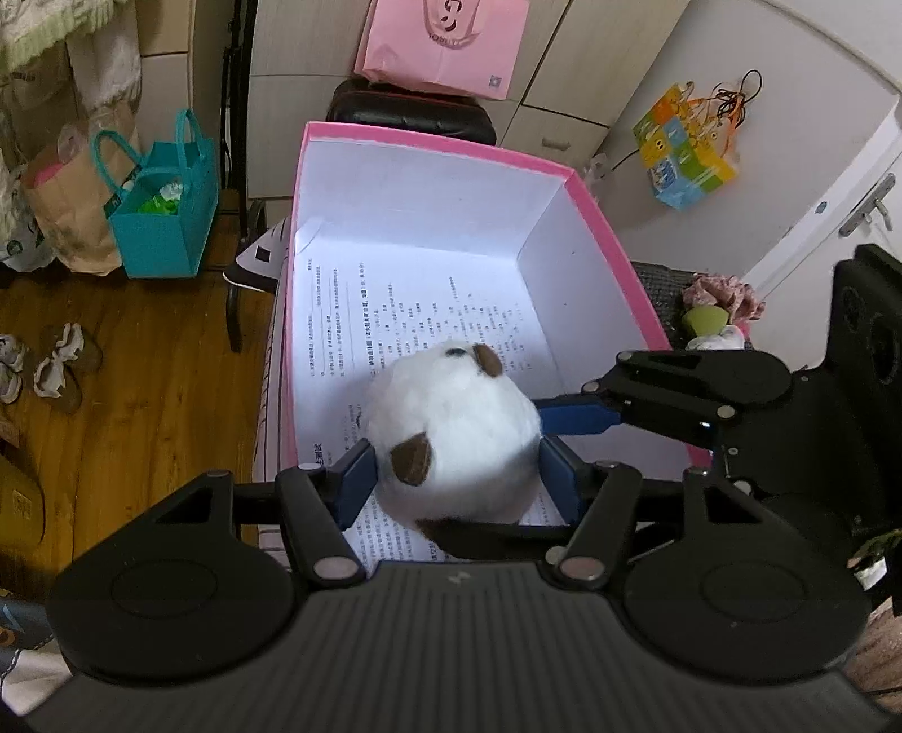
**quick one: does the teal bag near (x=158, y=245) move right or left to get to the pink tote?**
Right.

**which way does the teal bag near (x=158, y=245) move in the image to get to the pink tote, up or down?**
Up.

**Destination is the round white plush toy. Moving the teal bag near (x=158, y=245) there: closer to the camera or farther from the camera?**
Closer.

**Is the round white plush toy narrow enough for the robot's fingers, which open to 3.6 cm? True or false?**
False.

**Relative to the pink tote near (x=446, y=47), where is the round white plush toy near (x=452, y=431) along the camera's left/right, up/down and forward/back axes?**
1.8 cm right, 63.5 cm down, 55.9 cm back.

